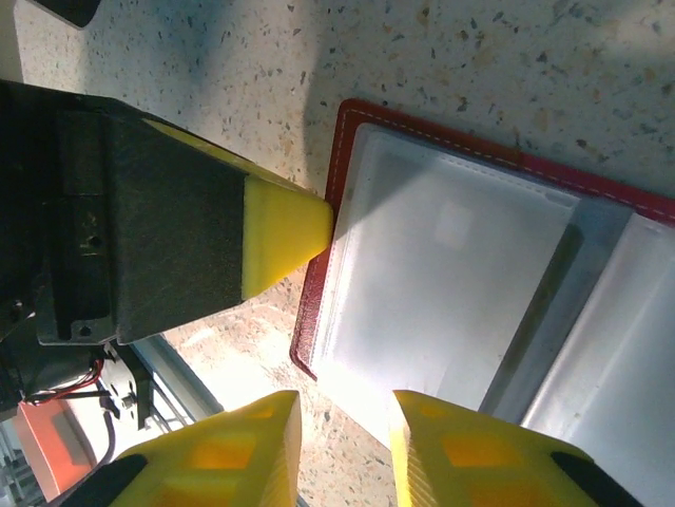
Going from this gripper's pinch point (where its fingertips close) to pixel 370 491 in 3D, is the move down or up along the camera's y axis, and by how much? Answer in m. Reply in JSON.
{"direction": "down", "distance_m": 0.061}

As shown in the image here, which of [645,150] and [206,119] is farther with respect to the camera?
[206,119]

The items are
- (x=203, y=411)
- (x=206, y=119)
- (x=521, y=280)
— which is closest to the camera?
(x=521, y=280)

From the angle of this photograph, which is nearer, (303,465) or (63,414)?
(303,465)

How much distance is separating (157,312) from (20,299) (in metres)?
0.03

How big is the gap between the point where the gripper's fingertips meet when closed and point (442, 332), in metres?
0.04

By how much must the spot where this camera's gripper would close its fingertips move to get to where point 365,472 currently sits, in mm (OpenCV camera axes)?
(9, 53, 74)

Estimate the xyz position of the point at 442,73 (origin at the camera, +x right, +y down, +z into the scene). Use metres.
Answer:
(0.027, -0.047, 0.105)

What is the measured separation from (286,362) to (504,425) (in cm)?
12.7

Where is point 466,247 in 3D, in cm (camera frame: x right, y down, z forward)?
(3.3, -0.3, 10.5)

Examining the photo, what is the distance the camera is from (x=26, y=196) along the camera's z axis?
95mm

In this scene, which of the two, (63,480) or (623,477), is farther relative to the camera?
(63,480)

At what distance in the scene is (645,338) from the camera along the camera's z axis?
0.267ft

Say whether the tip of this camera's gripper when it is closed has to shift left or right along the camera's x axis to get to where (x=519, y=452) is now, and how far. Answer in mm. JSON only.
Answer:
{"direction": "right", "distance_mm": 27}

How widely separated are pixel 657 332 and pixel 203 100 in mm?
179

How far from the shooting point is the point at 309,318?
16.2cm

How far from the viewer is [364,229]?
128 mm

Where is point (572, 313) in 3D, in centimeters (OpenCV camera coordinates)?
(5.1, 1.2, 9.0)

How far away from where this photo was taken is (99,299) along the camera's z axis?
4.37 inches

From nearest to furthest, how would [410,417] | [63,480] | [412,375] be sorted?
[410,417]
[412,375]
[63,480]

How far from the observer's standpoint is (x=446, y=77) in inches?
4.14

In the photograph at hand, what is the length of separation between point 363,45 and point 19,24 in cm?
35.4

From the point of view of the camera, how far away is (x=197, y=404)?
26.9 centimetres

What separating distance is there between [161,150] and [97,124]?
1.6 cm

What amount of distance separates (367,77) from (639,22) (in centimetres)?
6.6

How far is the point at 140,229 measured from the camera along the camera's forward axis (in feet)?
0.33

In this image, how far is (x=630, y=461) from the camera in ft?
0.29
